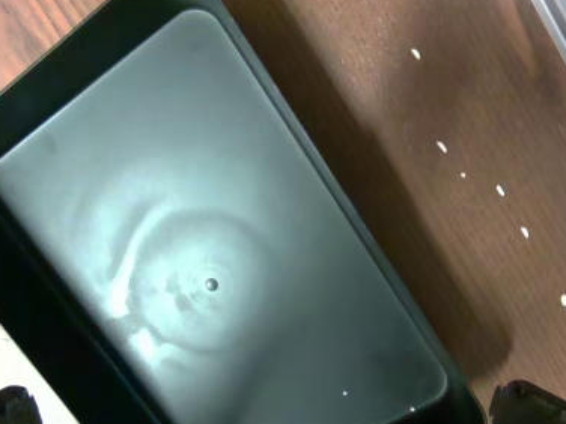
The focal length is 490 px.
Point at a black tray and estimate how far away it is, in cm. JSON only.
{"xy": [134, 211], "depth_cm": 27.0}
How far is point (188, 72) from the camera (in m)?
0.246
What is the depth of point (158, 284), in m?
0.279
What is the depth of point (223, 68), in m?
0.244
